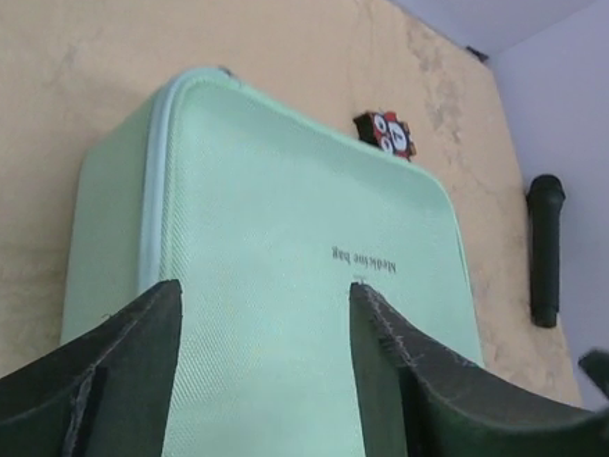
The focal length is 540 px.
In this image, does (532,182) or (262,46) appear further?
(532,182)

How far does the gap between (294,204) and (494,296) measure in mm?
425

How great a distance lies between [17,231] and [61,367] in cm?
21.3

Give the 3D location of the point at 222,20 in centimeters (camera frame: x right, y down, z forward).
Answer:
(-6.6, -16.8, 42.9)

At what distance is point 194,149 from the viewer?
9.47 inches

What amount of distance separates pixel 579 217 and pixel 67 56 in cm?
69.4

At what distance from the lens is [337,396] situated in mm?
257

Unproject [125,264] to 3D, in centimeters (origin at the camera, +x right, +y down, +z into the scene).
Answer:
(-7.4, 1.5, 22.2)

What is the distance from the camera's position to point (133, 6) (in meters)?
0.37

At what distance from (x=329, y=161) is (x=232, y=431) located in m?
0.15

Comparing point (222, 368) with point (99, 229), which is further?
point (99, 229)

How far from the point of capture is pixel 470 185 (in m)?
0.67

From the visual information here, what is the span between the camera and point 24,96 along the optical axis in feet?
0.96

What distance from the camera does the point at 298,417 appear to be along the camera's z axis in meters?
0.24

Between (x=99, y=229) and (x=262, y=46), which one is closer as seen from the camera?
(x=99, y=229)

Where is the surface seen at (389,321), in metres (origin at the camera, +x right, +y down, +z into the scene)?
(0.017, 0.019, 0.113)

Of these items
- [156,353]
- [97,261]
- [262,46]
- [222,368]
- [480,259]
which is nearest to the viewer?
[156,353]

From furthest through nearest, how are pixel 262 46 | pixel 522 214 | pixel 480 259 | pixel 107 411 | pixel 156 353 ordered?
pixel 522 214
pixel 480 259
pixel 262 46
pixel 156 353
pixel 107 411

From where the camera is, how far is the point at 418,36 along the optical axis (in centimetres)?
68.9

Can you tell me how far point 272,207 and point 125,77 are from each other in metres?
0.16

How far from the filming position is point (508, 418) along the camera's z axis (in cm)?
6.4

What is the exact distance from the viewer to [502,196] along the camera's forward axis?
2.386 ft
